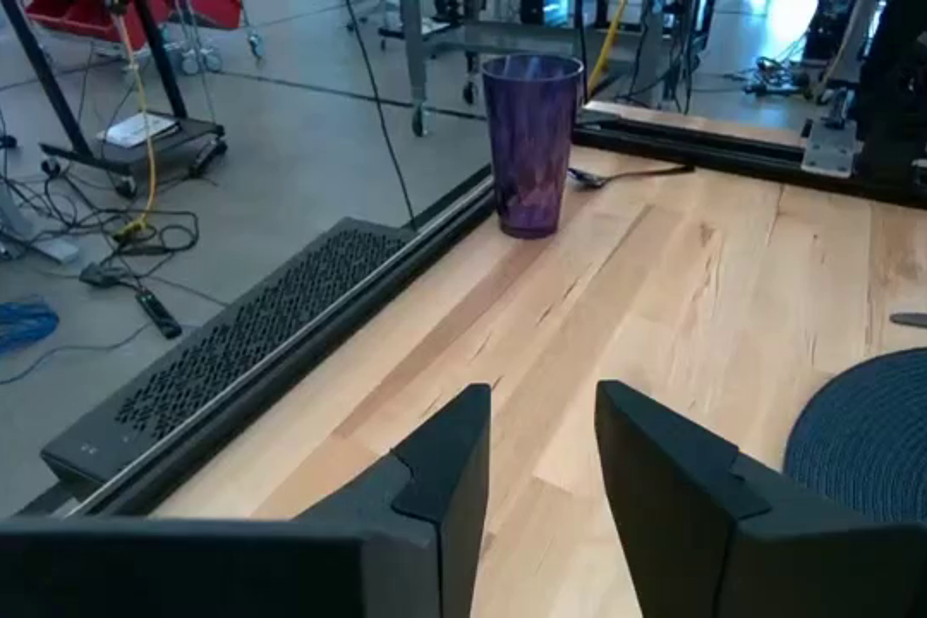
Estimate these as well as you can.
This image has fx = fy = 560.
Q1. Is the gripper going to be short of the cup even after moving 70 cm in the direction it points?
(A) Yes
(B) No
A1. (B) No

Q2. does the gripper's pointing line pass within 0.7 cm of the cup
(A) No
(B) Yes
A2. (A) No

